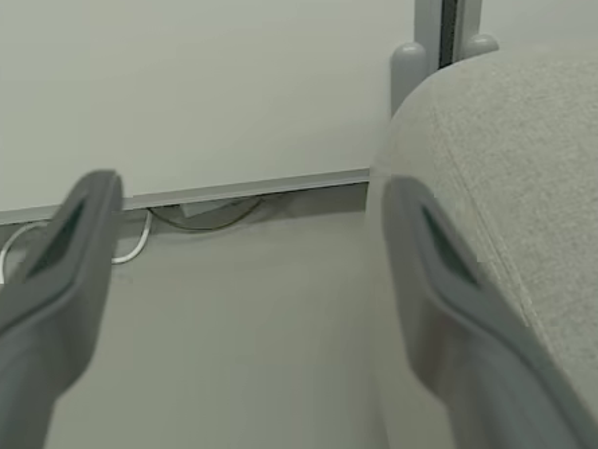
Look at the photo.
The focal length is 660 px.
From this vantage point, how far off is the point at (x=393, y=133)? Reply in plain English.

47.5 centimetres.

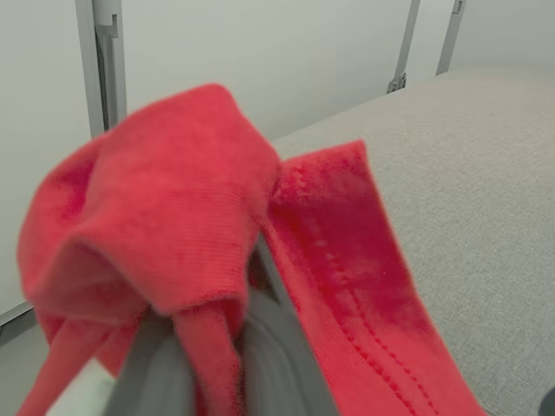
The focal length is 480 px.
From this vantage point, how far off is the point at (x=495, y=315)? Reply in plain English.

40.7 centimetres.

